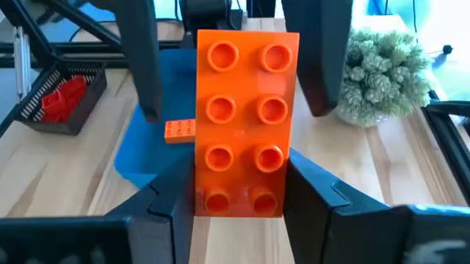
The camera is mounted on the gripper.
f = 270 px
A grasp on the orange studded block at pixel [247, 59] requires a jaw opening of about 1.2 inches.
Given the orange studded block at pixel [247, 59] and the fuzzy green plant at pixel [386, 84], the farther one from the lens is the fuzzy green plant.
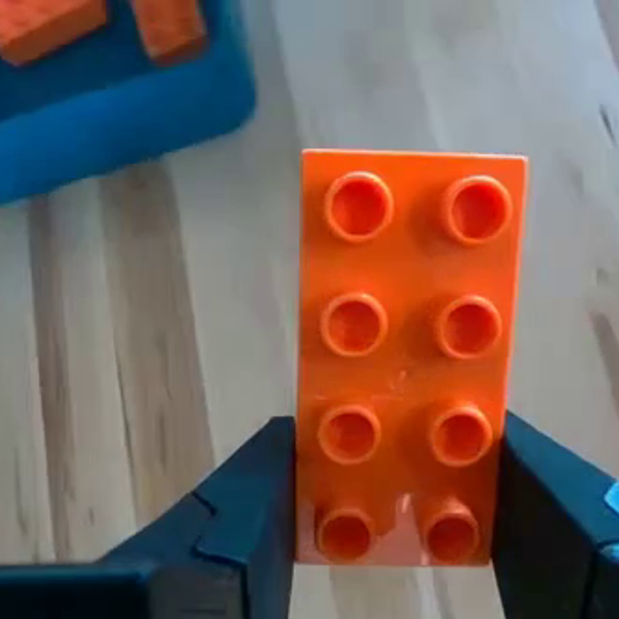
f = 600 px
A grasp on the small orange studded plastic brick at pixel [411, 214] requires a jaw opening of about 1.1 inches.
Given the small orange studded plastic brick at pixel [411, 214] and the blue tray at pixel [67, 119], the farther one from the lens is the blue tray.
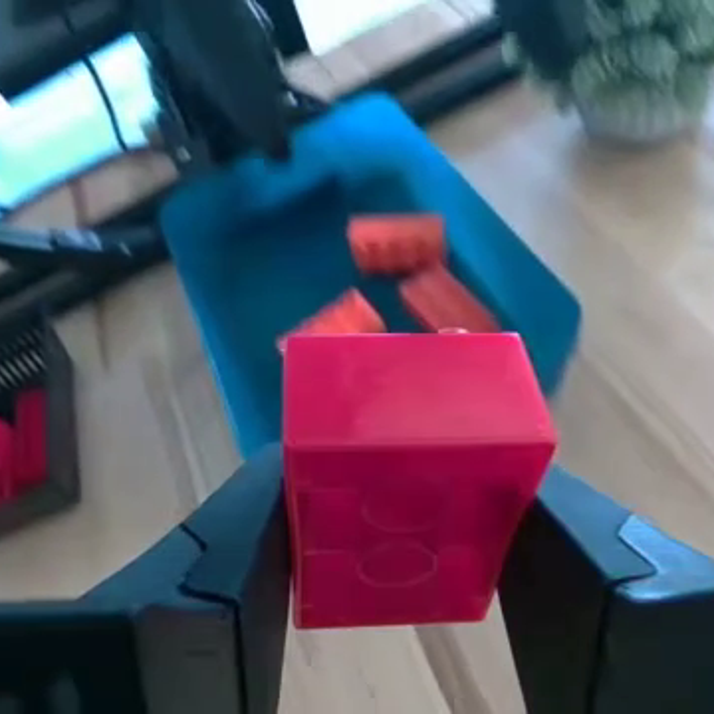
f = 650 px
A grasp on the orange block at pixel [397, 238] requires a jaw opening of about 1.5 inches.
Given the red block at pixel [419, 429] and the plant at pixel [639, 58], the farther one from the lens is the plant.
